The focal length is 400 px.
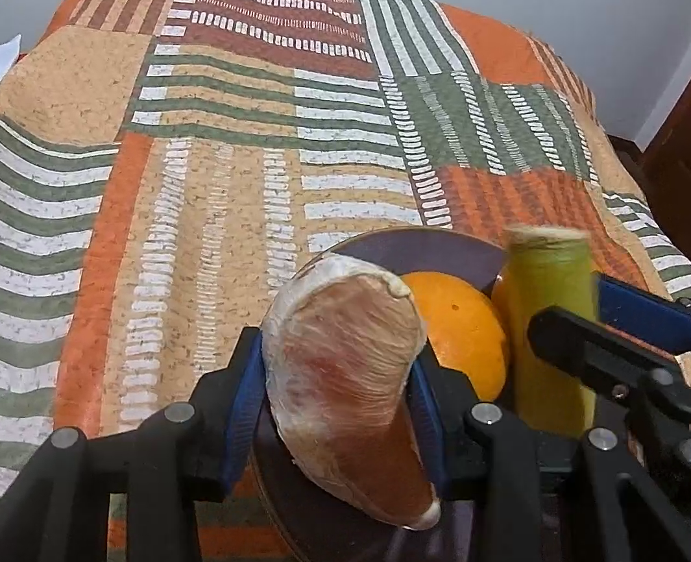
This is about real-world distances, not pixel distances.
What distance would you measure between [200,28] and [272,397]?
1.001ft

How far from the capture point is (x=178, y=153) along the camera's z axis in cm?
22.1

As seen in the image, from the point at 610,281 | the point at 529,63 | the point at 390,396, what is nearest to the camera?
the point at 390,396

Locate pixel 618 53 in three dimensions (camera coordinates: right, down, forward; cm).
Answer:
(118.8, -92.9, 120.4)

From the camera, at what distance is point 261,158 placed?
243 millimetres

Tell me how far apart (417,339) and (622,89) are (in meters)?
2.03

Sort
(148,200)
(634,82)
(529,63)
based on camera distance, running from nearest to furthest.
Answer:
1. (148,200)
2. (529,63)
3. (634,82)

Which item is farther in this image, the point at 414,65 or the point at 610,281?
the point at 414,65

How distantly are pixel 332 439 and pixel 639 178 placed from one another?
7.225ft

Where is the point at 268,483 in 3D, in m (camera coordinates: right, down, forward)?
(-0.025, 0.069, 0.120)

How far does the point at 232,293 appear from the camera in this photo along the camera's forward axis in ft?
0.60

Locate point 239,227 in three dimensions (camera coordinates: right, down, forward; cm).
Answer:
(-5.7, -2.8, 20.9)

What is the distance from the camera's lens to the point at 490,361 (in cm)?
13.6

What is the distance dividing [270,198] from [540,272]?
0.16 metres

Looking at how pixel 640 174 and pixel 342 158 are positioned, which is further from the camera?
pixel 640 174

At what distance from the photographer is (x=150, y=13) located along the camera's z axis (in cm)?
25.3

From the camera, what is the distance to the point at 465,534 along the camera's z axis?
136 mm

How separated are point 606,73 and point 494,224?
67.19 inches

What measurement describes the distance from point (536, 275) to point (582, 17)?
5.205 ft

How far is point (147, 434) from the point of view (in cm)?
7.1

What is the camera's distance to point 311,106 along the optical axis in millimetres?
281

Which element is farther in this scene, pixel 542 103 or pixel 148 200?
pixel 542 103

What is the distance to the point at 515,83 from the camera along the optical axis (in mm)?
348
